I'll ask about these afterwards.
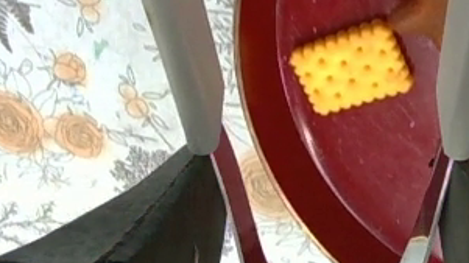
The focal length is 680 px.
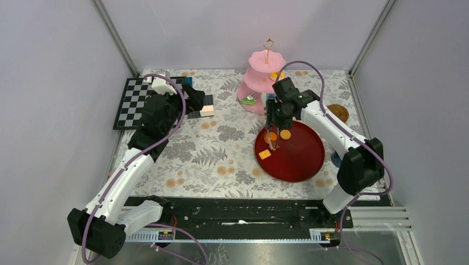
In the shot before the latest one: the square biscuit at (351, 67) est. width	34 millimetres
